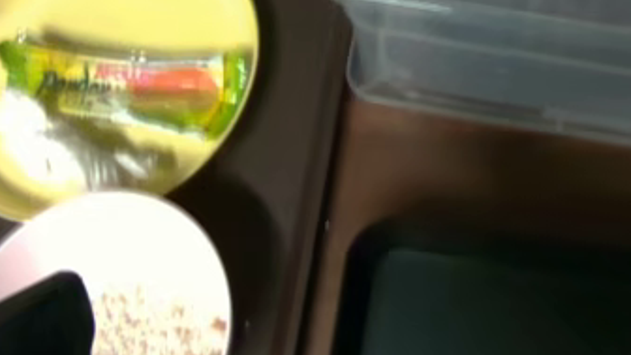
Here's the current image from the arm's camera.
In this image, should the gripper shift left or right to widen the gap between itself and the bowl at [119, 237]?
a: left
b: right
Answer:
b
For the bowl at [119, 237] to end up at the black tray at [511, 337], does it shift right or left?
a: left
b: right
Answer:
b
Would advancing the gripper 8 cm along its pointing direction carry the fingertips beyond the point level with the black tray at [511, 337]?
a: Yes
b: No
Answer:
b
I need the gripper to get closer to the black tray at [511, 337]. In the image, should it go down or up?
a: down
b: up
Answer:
a
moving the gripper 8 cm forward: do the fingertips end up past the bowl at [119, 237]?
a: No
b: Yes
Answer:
a
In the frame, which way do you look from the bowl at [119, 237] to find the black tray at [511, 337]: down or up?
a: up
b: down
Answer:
b
